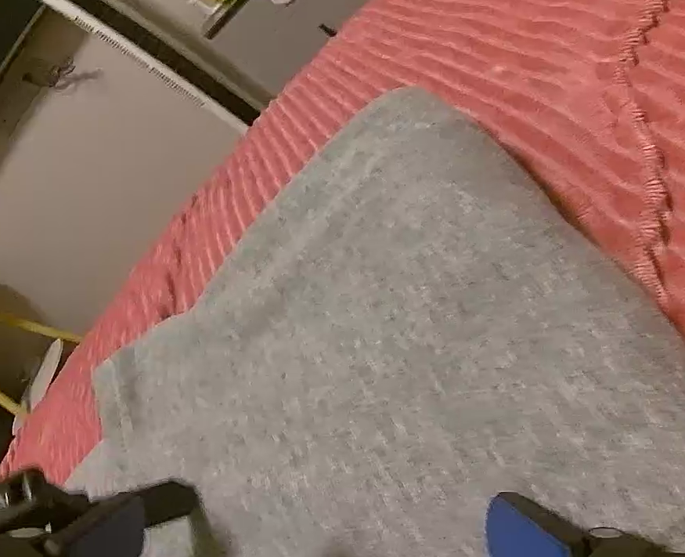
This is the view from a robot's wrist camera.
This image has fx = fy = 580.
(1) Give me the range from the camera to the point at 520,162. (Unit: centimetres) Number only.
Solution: 23.1
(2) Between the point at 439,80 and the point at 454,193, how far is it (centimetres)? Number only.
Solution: 13.8
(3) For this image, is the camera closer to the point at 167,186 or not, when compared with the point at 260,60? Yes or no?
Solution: No.
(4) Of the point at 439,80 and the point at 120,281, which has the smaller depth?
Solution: point at 439,80
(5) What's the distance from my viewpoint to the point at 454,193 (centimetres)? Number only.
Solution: 21.6
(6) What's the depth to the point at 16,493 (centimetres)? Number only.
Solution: 16.1
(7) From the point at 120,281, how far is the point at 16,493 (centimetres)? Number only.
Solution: 195.7
